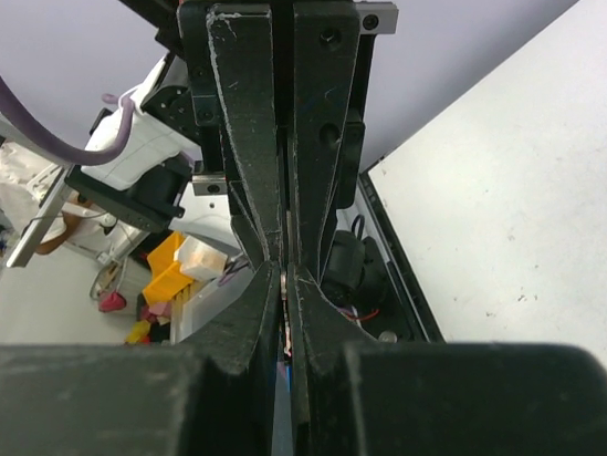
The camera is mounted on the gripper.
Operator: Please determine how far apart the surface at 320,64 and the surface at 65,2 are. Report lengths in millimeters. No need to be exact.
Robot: Approximately 582 mm
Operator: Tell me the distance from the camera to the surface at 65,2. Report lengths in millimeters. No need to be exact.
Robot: Approximately 562 mm
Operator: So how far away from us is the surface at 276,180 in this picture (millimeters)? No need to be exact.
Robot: Approximately 157 mm
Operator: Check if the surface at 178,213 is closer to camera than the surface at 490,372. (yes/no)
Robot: No
